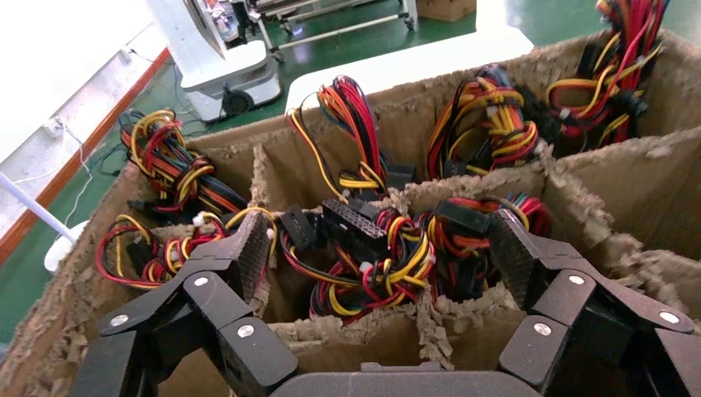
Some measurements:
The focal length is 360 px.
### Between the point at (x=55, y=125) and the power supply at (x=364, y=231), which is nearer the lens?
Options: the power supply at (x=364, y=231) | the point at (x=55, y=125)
the power supply at (x=364, y=231)

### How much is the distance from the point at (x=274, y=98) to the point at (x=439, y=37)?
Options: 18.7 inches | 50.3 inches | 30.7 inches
50.3 inches

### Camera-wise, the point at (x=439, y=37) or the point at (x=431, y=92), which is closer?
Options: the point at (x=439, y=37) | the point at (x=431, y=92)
the point at (x=431, y=92)

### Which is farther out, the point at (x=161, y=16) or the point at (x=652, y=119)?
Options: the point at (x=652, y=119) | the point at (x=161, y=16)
the point at (x=161, y=16)

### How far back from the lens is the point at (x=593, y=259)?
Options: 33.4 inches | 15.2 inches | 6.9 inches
6.9 inches

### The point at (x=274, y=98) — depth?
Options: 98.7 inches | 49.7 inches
98.7 inches

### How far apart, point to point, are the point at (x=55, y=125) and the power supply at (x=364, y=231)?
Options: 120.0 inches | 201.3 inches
120.0 inches

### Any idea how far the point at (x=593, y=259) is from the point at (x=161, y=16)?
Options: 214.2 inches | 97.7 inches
97.7 inches

